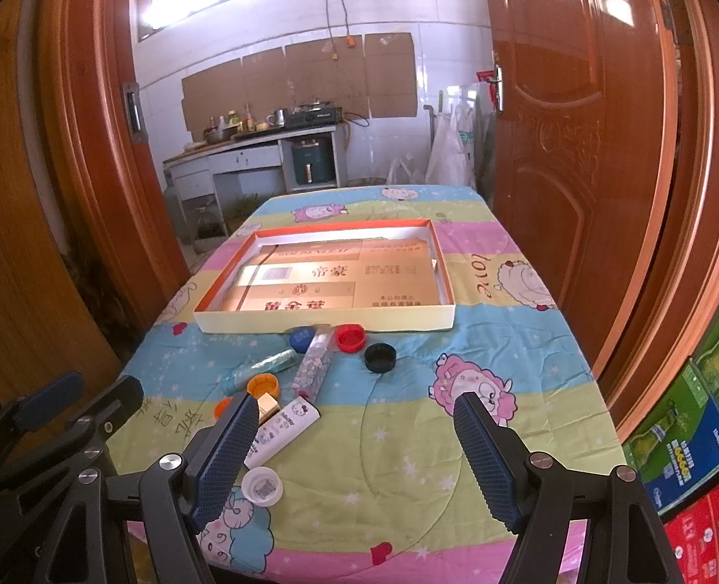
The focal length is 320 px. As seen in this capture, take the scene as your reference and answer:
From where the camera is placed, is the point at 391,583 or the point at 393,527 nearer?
the point at 391,583

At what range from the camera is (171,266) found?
44.3 centimetres

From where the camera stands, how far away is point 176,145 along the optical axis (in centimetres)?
213.9

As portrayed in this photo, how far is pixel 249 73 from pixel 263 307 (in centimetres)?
229.8

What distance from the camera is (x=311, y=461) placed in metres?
0.217

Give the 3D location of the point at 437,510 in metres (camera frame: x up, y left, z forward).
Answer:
(-0.149, -0.054, 0.175)

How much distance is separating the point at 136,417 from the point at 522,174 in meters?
1.120

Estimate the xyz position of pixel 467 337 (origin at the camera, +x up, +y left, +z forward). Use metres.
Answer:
(-0.046, -0.112, 0.311)

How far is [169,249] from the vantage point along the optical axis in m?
0.437

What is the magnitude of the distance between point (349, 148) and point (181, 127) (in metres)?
1.434

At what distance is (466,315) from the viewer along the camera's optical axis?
340 mm

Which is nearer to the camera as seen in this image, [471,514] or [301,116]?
[471,514]

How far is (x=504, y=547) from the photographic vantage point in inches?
5.57

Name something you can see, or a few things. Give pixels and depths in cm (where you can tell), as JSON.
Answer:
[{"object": "clear patterned tube", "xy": [314, 365]}, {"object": "black cap", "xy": [381, 356], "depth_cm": 29.2}, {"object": "shallow cardboard tray", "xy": [323, 319], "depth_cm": 32.8}, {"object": "white tube", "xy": [283, 430], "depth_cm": 23.1}, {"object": "cartoon-print cloth", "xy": [415, 453], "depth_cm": 21.5}, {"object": "white cap", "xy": [262, 488], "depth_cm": 19.2}]

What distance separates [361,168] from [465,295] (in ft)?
6.691

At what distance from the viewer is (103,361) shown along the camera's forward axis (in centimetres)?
29.6

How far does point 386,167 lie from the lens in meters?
2.176

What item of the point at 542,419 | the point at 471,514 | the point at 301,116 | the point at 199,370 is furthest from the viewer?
the point at 301,116
